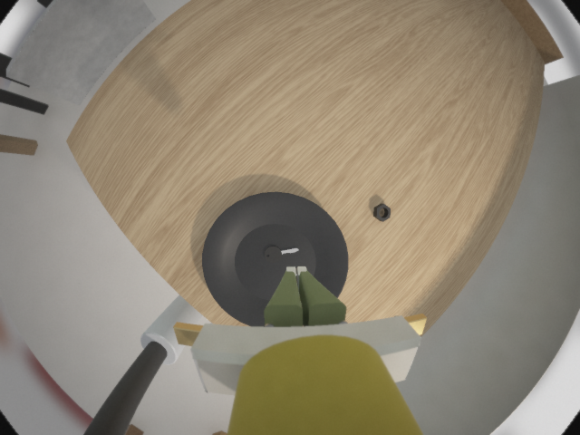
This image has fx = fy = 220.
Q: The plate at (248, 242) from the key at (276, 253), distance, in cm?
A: 4.7
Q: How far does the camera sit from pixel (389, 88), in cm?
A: 32.1
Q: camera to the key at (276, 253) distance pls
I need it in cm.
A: 33.3
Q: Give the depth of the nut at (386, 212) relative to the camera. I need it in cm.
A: 33.5
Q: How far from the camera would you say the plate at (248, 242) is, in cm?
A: 33.2
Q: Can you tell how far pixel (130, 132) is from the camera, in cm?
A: 30.4
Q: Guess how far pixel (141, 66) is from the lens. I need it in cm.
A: 28.9
